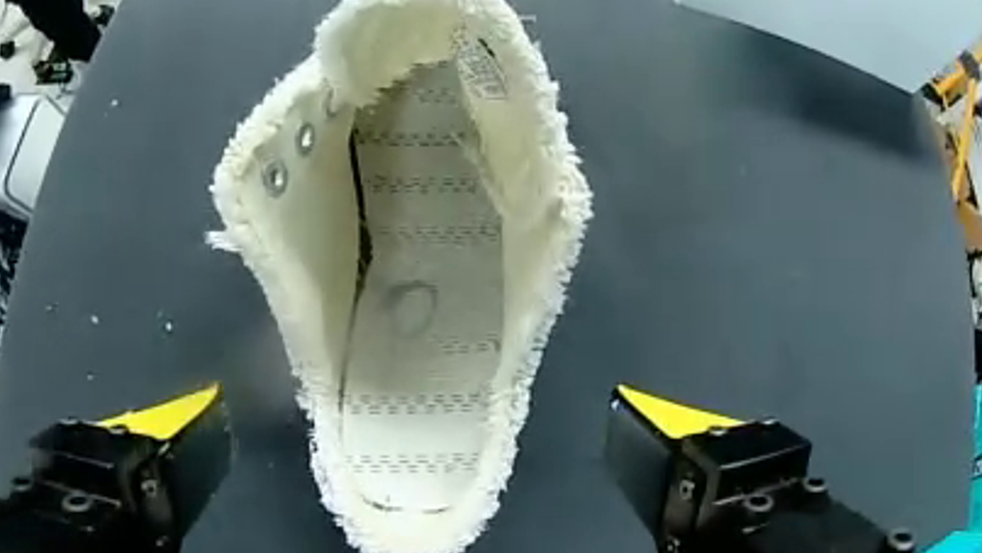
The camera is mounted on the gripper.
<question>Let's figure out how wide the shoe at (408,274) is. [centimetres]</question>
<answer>I'd put it at 9.6 centimetres.</answer>
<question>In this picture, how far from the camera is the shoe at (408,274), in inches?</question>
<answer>The depth is 8.4 inches.</answer>
